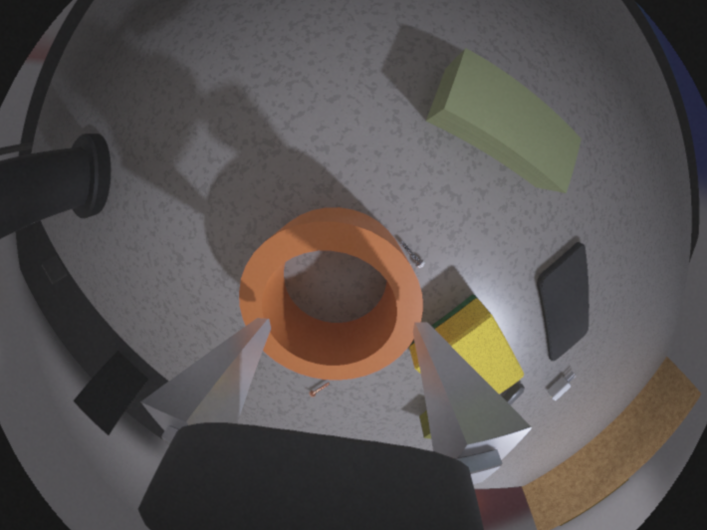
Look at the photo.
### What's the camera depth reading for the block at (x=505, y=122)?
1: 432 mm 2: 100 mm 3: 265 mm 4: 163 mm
2

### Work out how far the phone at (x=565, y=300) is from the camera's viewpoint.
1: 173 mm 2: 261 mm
1

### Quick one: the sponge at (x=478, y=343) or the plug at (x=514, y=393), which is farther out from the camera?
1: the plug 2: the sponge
1

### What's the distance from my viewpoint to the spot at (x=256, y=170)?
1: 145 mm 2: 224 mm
1

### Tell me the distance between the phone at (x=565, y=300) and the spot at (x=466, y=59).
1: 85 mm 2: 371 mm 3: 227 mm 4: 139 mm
3

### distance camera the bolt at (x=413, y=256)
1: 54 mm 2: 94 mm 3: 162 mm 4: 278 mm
3

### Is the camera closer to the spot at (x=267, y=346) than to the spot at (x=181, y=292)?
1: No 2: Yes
2

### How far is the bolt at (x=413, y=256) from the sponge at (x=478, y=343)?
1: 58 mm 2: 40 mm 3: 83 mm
3

